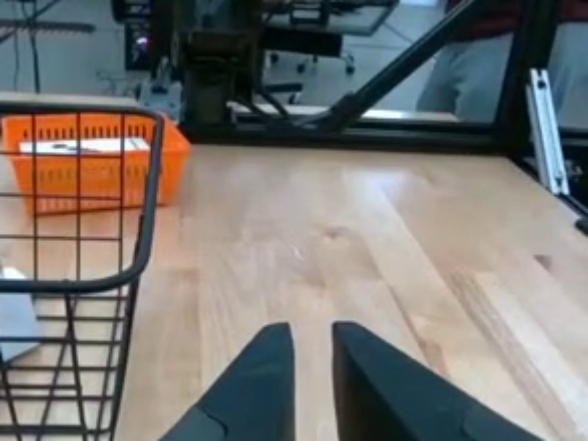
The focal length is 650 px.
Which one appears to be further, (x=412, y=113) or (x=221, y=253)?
(x=412, y=113)

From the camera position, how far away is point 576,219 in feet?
2.121

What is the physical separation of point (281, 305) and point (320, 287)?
0.041 m

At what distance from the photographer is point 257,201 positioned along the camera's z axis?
23.83 inches

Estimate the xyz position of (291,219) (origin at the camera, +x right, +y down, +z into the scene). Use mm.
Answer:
(-3, -1, 580)

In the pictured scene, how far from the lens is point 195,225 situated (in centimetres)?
54.8

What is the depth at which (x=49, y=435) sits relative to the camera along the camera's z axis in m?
0.317

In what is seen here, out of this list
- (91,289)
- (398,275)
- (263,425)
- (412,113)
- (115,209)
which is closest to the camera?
(263,425)

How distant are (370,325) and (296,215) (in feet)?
0.562

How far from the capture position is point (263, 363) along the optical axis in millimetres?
88

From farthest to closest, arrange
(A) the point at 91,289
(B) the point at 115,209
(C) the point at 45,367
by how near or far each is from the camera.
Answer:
1. (B) the point at 115,209
2. (C) the point at 45,367
3. (A) the point at 91,289

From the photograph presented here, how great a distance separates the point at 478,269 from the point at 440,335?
109 mm

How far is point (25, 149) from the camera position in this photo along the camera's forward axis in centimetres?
56.2

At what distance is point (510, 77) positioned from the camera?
2.531ft

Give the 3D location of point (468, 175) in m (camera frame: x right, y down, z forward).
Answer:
(0.190, -0.049, 0.731)

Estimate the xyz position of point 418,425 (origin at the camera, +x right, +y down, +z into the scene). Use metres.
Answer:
(0.013, 0.022, 0.070)

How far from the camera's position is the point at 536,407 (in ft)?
1.257

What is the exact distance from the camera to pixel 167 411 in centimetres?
34.3

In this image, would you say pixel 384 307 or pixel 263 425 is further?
pixel 384 307

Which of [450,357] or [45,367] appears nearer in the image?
[45,367]

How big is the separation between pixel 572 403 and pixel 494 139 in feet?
1.520
